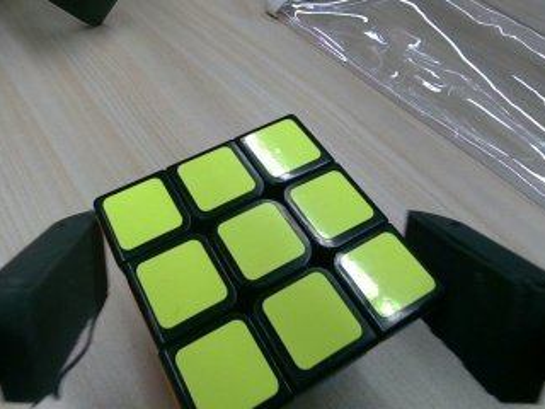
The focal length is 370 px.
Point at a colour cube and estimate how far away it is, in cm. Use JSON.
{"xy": [278, 276], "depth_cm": 7.4}
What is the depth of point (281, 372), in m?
0.07
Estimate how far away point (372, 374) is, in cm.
11.7
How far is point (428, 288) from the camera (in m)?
0.07
